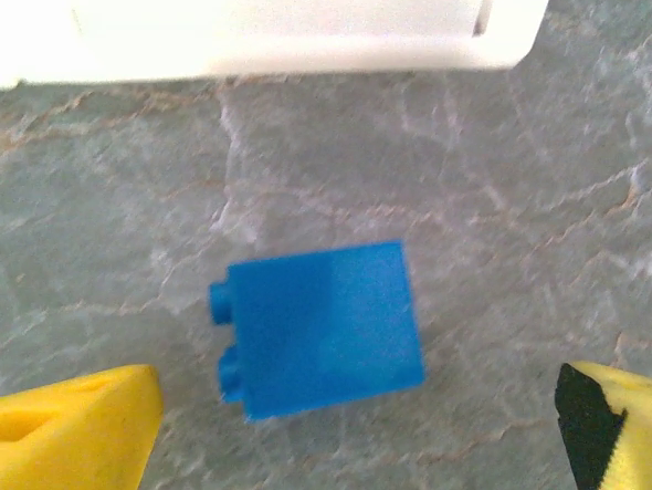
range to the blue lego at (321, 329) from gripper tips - 15 mm.
